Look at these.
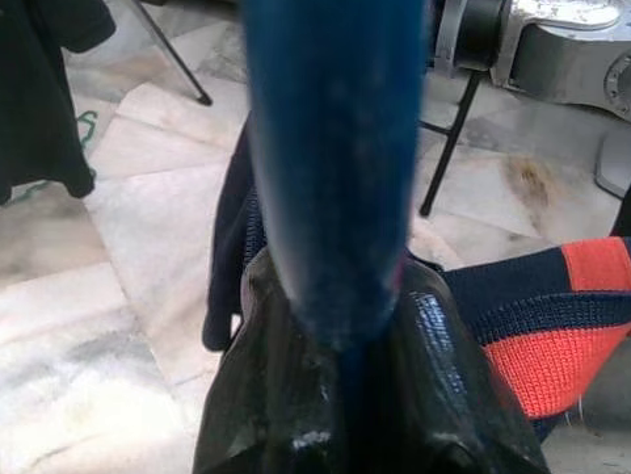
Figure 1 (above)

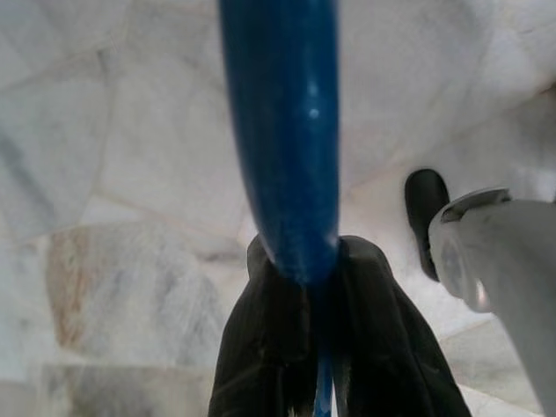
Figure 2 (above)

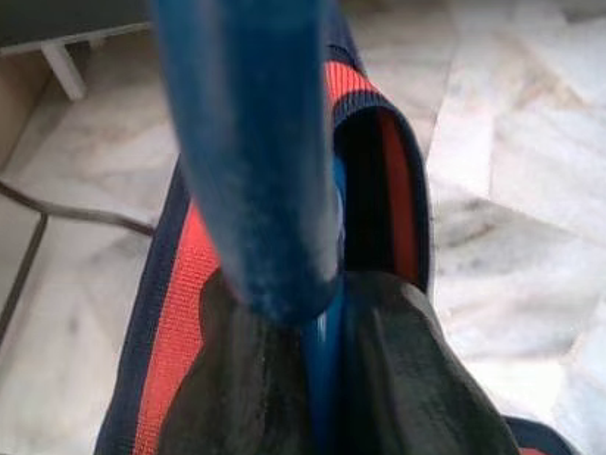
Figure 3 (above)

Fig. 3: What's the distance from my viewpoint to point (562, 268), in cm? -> 96.5 cm
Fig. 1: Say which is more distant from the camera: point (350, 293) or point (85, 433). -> Point (85, 433)
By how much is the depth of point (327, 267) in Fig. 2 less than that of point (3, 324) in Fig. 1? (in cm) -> 89.3 cm
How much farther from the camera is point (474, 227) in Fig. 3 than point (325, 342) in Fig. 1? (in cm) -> 97.8 cm
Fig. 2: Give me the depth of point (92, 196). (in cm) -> 77.0 cm
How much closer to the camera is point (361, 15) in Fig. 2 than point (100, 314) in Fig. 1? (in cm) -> 39.4 cm
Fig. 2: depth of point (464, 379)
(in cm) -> 65.8 cm
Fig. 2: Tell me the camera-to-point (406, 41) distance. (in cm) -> 58.8 cm
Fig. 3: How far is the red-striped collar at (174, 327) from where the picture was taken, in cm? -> 10.2 cm
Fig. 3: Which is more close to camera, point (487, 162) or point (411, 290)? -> Point (411, 290)
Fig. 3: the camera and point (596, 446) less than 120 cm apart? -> Yes
